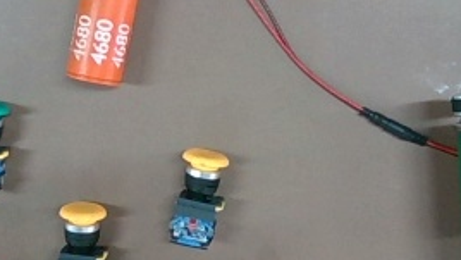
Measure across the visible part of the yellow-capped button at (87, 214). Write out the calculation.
Physical size ≈ 3.8 cm
Opposite edges: (59, 214), (105, 214)
Size in pixels = 105 - 59 = 46 px
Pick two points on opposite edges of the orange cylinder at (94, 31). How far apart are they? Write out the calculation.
Physical size ≈ 4.3 cm
Opposite edges: (75, 27), (129, 38)
Size in pixels = √((129 - 75)² + (38 - 27)²) = 55 px
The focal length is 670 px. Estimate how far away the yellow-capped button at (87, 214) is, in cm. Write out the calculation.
Depth = focal length · physical size / size in pixels = 670 · 3.8 / 46 = 55.3 cm
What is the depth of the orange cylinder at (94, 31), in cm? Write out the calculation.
Depth = focal length · physical size / size in pixels = 670 · 4.3 / 55 = 52.4 cm
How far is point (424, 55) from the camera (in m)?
0.552
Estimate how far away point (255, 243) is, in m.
0.579
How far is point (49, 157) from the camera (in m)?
0.582
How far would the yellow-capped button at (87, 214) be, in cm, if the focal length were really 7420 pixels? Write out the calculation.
Depth = focal length · physical size / size in pixels = 7420 · 3.8 / 46 = 613.0 cm
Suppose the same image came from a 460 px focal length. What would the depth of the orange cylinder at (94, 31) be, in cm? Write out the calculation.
Depth = focal length · physical size / size in pixels = 460 · 4.3 / 55 = 36.0 cm
